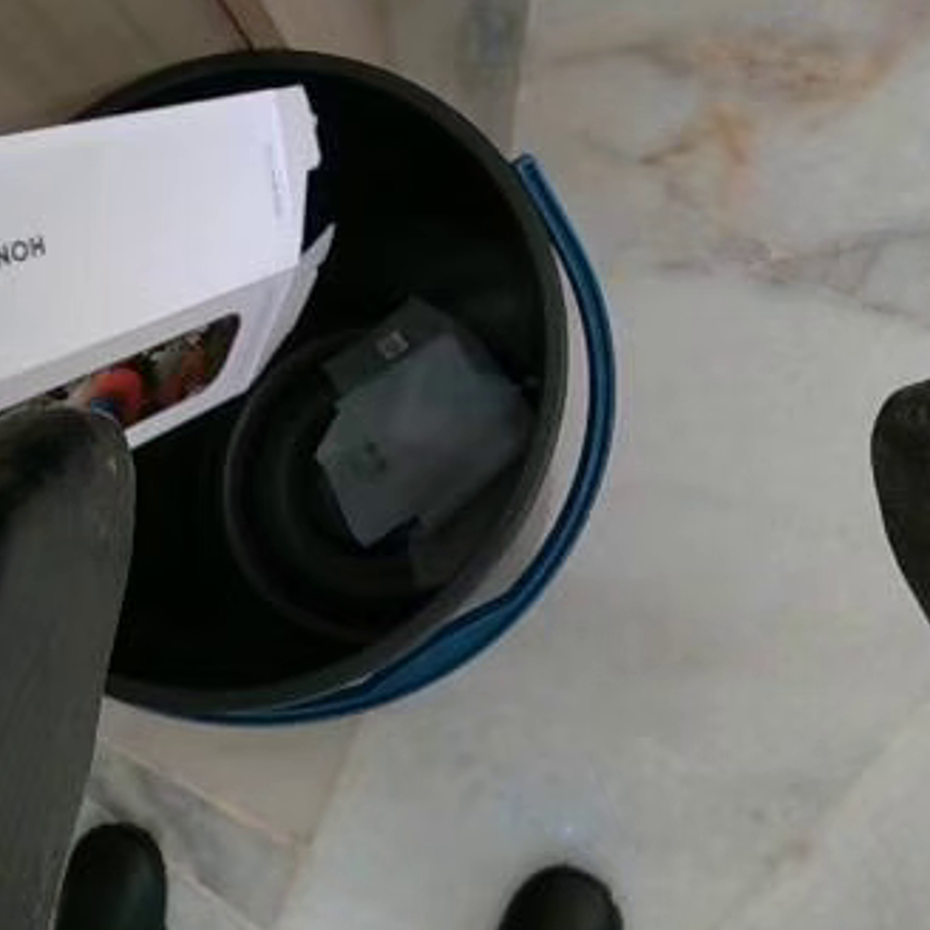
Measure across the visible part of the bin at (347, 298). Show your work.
Real size ≈ 29.5 cm
Edges: (333, 58), (372, 706)
Size in pixels = √((372 − 333)² + (706 − 58)²) = 649 px
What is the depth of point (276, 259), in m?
0.40
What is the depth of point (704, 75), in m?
0.75
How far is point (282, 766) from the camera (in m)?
0.71
